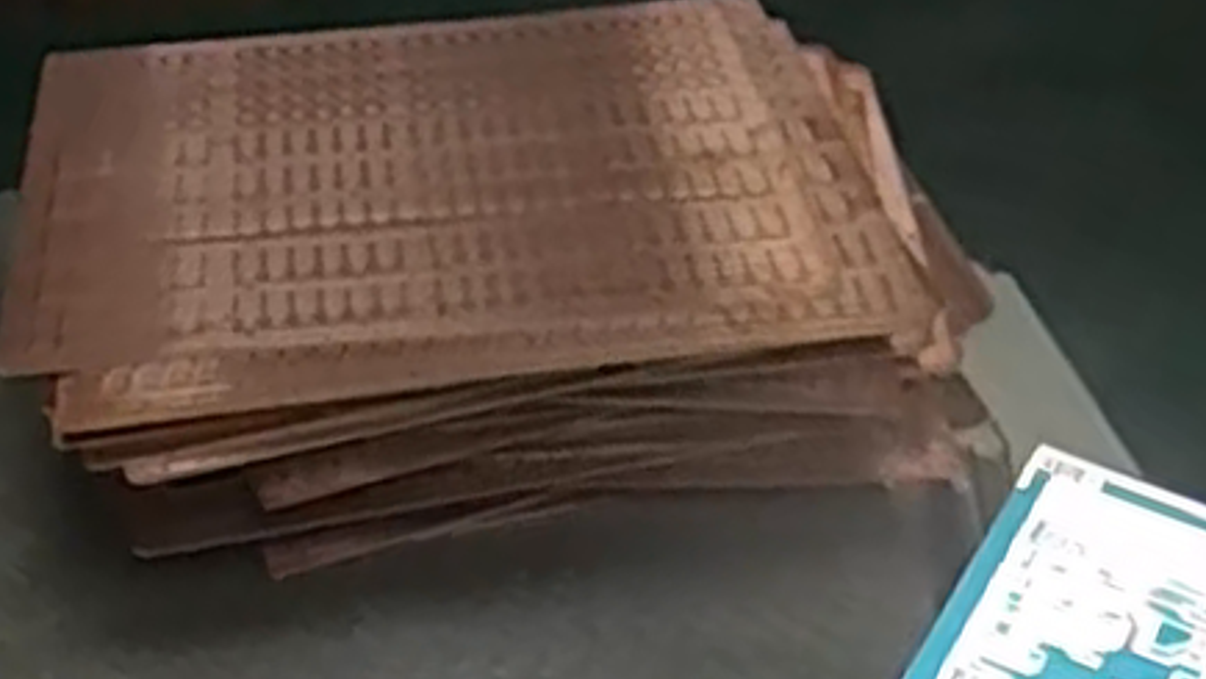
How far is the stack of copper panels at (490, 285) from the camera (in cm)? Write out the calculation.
Edges: (0, 368), (986, 285)
True size ≈ 45.1 cm
Apparent size = sqrt((986 - 0)^2 + (368 - 285)^2) = 989 px
Focal length ≈ 1680 px
Depth = focal length * true size / apparent size = 1680 * 45.1 / 989 = 76.6 cm
